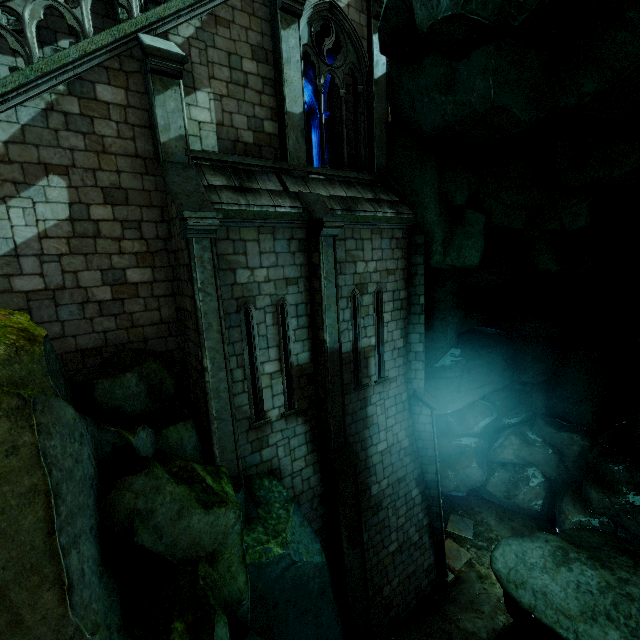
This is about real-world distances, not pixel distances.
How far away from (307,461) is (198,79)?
1004 centimetres

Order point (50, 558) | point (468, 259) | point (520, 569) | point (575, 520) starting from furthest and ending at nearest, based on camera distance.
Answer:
point (575, 520)
point (468, 259)
point (520, 569)
point (50, 558)

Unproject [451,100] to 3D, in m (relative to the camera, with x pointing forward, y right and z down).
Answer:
(7.03, 2.89, -4.82)

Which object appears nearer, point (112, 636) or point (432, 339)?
point (112, 636)

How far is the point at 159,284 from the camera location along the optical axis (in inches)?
292

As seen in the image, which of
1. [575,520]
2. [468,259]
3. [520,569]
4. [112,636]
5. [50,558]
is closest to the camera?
[50,558]

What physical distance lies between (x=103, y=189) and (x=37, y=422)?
5.27 meters

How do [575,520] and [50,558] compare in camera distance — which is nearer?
[50,558]

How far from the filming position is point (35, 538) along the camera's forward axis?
3029 millimetres

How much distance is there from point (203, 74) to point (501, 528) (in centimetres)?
2053

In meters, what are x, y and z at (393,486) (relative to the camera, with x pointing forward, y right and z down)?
(11.09, 2.55, 5.77)

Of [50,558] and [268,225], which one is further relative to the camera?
[268,225]

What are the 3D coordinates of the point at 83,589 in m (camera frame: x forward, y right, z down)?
(3.24, -2.39, 2.73)

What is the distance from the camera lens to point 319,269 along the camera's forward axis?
8.06 metres

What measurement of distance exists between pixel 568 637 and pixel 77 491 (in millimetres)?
9488

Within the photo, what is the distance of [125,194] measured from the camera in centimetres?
684

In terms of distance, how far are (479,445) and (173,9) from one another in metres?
20.4

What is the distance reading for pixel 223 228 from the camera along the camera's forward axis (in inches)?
280

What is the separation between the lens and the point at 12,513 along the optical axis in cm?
301

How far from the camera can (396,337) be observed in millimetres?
10812

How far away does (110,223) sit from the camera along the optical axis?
675cm

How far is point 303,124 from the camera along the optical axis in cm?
858

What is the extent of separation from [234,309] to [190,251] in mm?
1722
